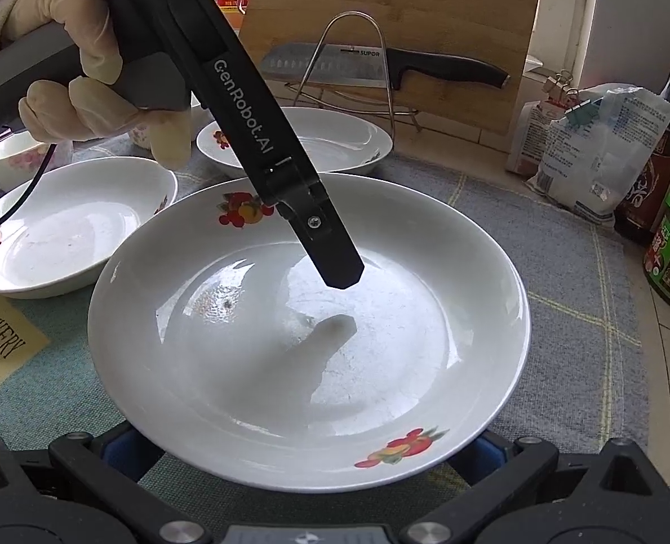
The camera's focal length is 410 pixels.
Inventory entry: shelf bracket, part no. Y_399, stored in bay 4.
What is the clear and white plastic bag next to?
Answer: It is next to a dark brown bottle or package at the right edge of the picture.
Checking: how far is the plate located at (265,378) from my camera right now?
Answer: I'd say 14.9 cm.
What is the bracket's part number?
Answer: The bracket's part number is Y_399.
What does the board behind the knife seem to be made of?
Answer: It seems to be made of wood.
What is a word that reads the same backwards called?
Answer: It is called a palindrome.
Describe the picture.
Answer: A gloved hand holds a black gripper device over a white dish with fruit decorations, with more dishes, a knife and some packages around it on a cloth-covered surface.
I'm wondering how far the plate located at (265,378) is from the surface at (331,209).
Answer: Around 6.5 cm, point to point.
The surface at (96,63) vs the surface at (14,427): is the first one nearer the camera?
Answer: Yes
